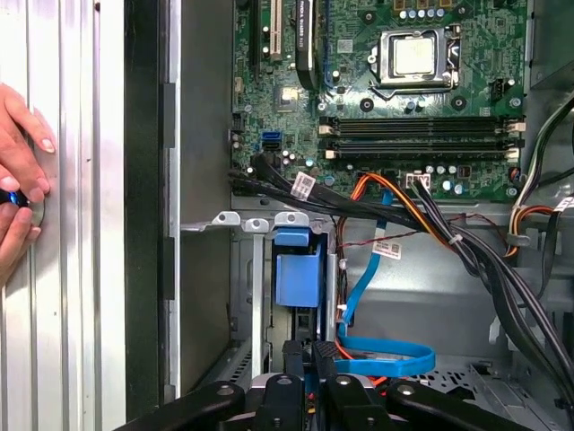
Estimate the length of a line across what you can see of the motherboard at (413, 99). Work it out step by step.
Real size ≈ 24.6 cm
Edges: (233, 96), (523, 101)
Apparent size = √((523 − 233)² + (101 − 96)²) = 290 px
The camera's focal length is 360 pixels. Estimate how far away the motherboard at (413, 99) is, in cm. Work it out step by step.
Depth = focal length × real size / apparent size = 360 × 24.6 / 290 = 30.5 cm
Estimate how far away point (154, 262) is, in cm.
17.6
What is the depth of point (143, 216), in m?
0.176
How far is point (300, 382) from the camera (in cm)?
11.1
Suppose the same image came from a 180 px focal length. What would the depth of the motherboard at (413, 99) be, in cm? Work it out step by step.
Depth = focal length × real size / apparent size = 180 × 24.6 / 290 = 15.3 cm
